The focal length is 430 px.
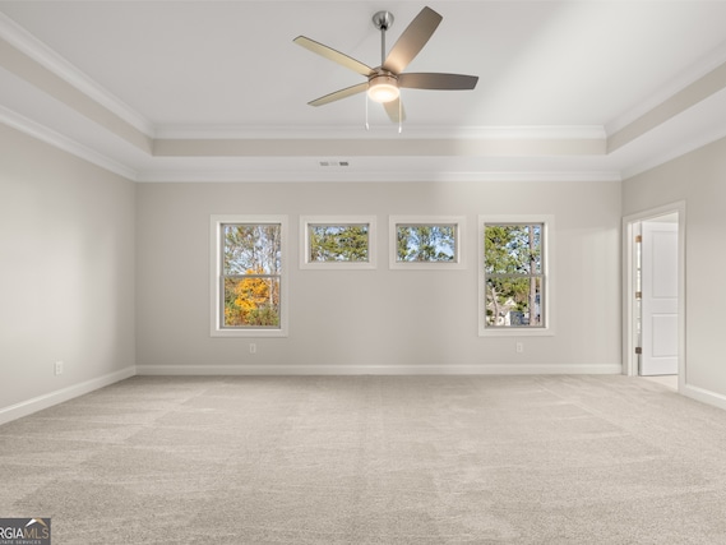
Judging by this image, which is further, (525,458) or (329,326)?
(329,326)

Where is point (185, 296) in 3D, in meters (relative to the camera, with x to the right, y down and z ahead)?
(-2.25, 0.31, 5.59)

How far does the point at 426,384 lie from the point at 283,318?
77.6 inches

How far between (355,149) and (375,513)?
370 centimetres

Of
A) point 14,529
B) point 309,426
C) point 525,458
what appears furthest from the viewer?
point 309,426

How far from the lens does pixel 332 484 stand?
8.09 ft

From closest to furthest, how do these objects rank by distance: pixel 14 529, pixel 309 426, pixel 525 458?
pixel 14 529 → pixel 525 458 → pixel 309 426

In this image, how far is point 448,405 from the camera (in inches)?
160

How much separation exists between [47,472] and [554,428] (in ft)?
11.4

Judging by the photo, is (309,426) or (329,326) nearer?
(309,426)

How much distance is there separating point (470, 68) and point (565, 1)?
2.98 feet

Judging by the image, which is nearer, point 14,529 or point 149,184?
point 14,529

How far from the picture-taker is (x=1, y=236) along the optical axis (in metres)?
3.69

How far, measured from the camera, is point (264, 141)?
4.85 metres

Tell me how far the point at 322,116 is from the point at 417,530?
3.80 metres

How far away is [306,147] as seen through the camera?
15.9ft

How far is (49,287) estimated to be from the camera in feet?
13.8

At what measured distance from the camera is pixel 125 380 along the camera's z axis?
5.24m

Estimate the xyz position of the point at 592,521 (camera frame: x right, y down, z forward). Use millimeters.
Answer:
(1100, 1191, 2033)

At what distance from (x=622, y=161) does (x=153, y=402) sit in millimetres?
5695

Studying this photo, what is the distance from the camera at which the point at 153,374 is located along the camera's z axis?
5.56m

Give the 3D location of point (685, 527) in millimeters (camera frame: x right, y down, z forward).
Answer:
(1502, 1187, 1961)

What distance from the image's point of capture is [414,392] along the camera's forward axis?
4562 millimetres
